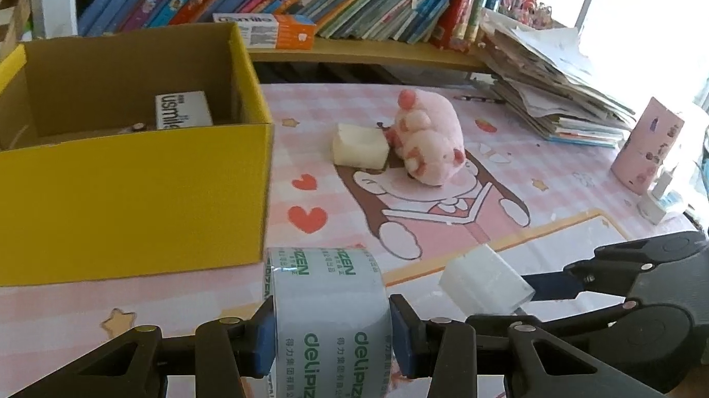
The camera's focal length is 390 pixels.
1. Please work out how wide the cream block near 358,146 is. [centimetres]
About 6.0 centimetres.
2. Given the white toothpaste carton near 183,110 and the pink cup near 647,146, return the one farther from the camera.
The pink cup.
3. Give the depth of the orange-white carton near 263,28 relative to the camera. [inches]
About 19.0 inches.
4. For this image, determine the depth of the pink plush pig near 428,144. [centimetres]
About 37.0 centimetres.
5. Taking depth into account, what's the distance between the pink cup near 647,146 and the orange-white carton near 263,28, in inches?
About 25.1 inches.
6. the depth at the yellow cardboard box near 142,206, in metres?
About 0.209 metres.
